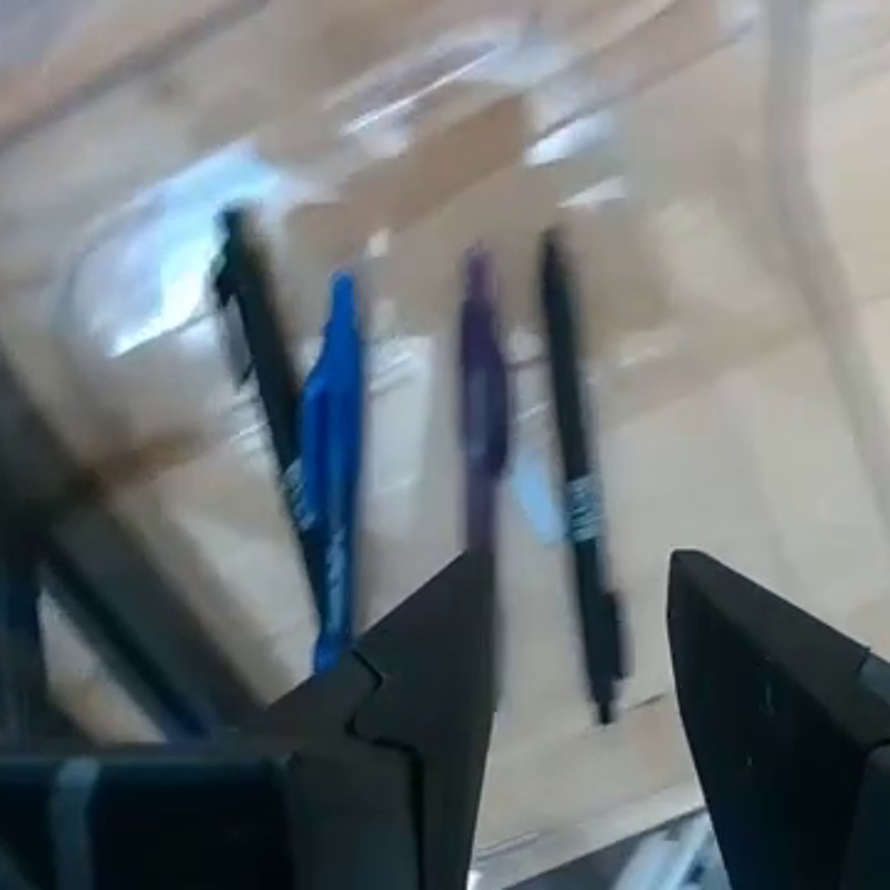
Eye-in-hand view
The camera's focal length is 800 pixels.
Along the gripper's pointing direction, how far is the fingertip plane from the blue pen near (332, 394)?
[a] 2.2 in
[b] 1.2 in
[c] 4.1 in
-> [c] 4.1 in
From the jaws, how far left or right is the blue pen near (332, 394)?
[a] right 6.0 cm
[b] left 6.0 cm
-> [b] left 6.0 cm
